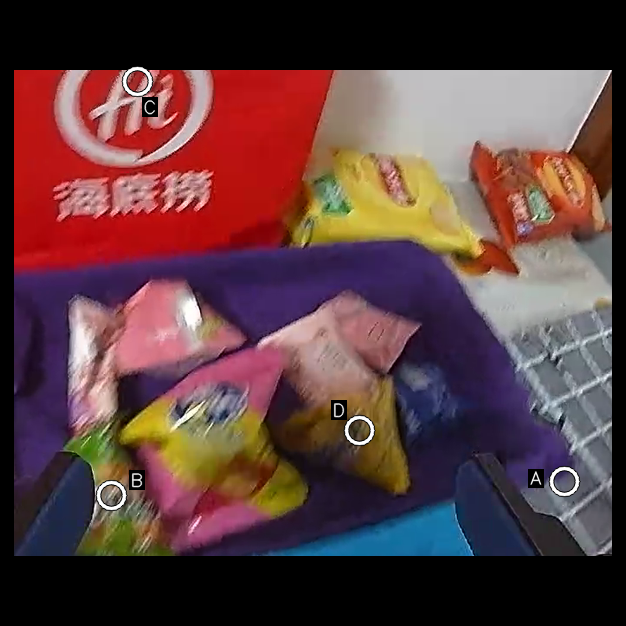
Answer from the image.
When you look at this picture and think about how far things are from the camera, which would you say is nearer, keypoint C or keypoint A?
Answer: Keypoint C
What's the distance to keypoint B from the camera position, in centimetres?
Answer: 21.0 cm
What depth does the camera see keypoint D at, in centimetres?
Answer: 27.5 cm
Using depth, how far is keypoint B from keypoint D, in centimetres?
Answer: 13.1 cm
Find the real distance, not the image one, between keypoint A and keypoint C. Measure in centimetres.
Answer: 37.9 cm
